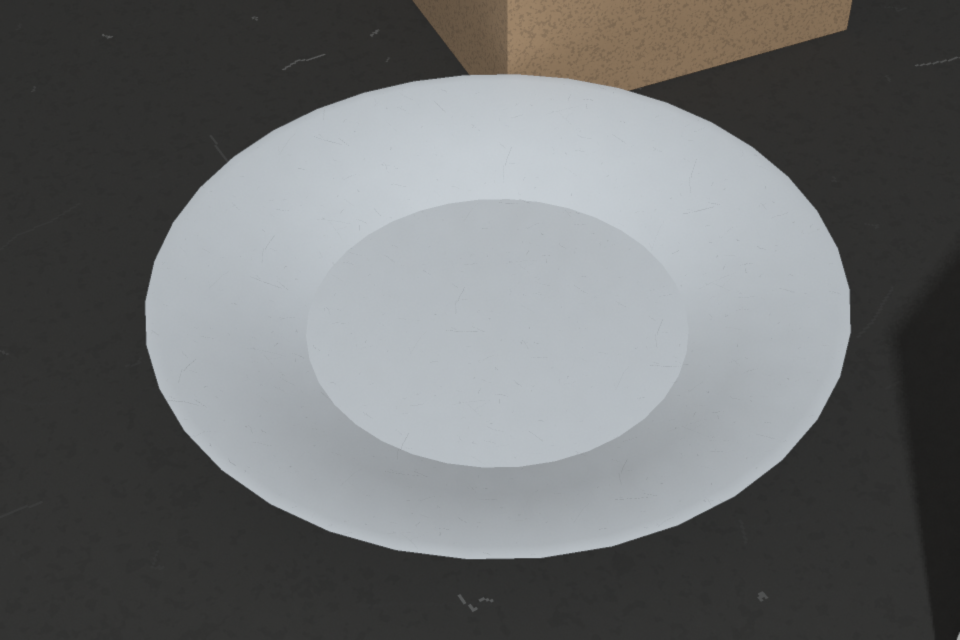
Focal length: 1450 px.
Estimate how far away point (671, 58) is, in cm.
43.0
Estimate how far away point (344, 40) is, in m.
0.454
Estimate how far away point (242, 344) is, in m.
0.343
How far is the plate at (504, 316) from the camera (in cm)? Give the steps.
Actual span ≈ 16.3 cm
Edges: (146, 324), (849, 309)
Apparent span = √((849 − 146)² + (324 − 309)²) = 703 px
Depth = focal length × actual span ÷ apparent span = 1450 × 16.3 ÷ 703 = 33.6 cm
